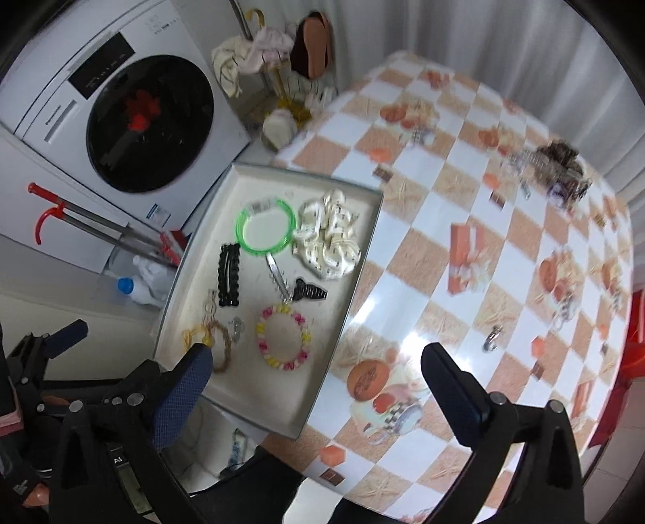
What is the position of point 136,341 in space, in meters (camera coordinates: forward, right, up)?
(0.669, -0.617, -0.230)

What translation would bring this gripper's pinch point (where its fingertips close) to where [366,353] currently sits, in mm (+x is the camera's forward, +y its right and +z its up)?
(133, 55, -51)

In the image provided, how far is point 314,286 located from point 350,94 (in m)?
0.352

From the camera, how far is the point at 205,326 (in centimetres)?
28.8

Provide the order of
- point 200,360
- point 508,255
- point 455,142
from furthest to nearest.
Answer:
point 455,142, point 508,255, point 200,360

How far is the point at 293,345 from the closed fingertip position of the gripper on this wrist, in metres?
0.150

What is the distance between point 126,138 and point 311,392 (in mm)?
836

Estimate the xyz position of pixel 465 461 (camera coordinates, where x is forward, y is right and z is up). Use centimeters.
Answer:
(20.4, 19.0, -23.8)

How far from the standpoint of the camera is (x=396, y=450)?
0.744 feet

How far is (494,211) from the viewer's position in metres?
0.275

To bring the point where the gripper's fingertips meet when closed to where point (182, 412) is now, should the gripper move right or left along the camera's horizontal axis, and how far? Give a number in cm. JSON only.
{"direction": "left", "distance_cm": 5.4}

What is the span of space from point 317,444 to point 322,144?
40.3 cm

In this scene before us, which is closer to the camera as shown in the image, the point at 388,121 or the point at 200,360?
the point at 200,360

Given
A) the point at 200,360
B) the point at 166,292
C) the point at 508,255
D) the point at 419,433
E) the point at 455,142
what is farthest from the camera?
the point at 166,292

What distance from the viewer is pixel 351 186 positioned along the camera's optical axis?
0.274m

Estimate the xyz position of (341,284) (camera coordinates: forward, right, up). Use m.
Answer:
(0.279, 0.029, -0.011)

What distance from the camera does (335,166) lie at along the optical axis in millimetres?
320

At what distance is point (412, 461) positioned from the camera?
0.718 ft

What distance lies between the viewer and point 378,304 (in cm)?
27.3

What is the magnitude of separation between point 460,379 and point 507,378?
25.4cm

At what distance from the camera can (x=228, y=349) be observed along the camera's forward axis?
27.9 cm

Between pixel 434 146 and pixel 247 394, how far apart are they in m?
0.432

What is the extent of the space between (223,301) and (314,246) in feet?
0.427

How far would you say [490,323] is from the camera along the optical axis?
24.5 centimetres

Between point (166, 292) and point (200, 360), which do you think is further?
point (166, 292)

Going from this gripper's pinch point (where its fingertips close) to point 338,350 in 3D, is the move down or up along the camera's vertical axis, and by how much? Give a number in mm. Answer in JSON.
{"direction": "down", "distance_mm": 48}

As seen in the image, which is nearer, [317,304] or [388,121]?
[317,304]
